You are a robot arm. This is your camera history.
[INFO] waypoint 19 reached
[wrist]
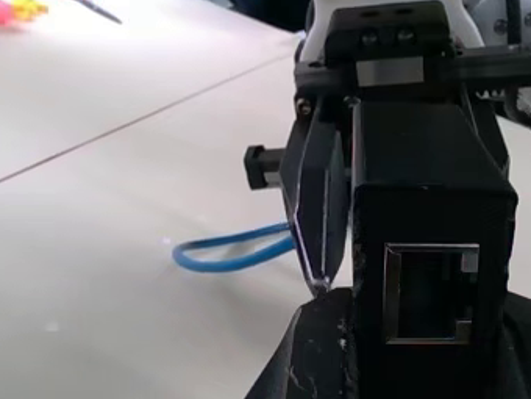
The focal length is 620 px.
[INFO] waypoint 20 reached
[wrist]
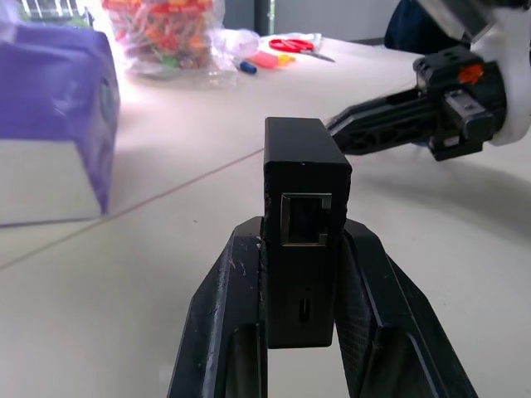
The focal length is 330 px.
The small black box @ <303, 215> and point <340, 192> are 10 mm apart.
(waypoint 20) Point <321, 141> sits 87 mm from the camera.
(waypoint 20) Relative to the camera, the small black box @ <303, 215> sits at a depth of 77 mm.
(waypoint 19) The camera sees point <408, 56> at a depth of 172 mm.
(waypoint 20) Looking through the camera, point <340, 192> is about 75 mm away.
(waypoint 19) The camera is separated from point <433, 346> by 76 mm.
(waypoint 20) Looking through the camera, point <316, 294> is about 84 mm away.
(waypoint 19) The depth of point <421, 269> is 75 mm.
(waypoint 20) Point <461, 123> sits 157 mm from the camera.
